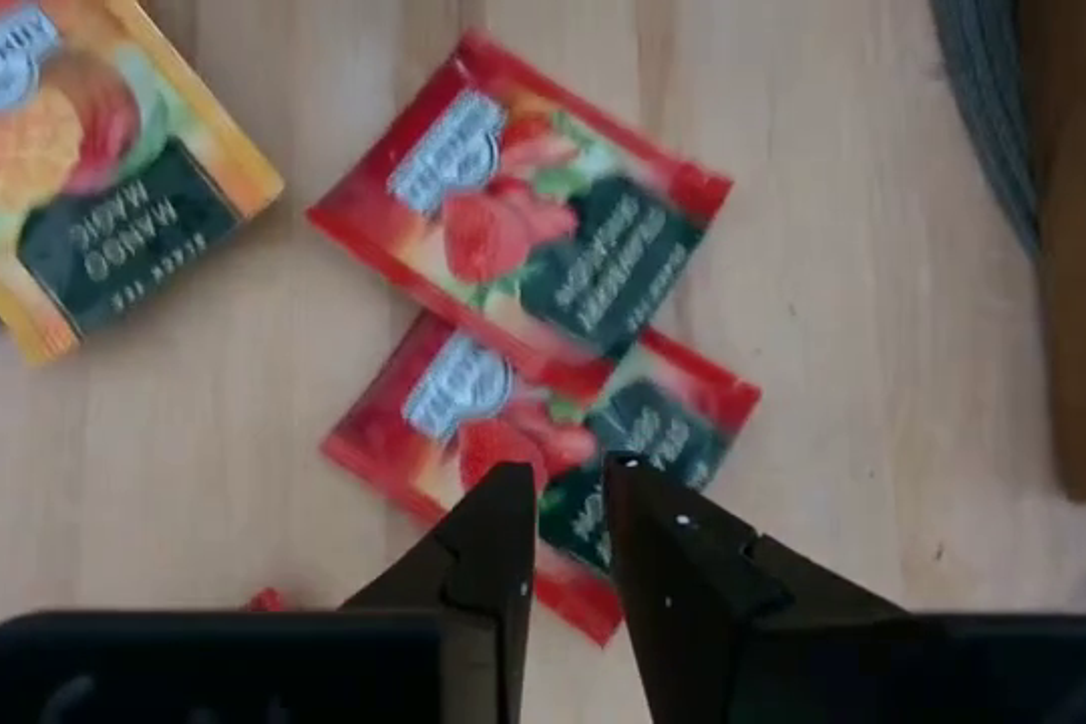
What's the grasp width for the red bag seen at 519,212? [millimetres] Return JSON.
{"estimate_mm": 73}
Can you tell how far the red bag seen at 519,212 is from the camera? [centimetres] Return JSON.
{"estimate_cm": 14.6}
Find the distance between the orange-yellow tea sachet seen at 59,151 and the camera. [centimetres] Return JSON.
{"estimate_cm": 13.7}
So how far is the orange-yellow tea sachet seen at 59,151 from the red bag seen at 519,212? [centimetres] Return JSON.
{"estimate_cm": 9.8}
